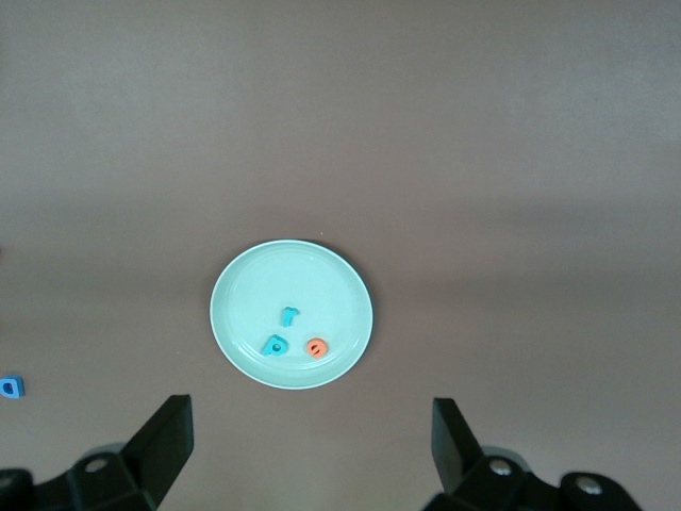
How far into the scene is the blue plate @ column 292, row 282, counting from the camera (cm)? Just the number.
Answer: 50.4
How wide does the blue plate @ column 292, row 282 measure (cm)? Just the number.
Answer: 19.6
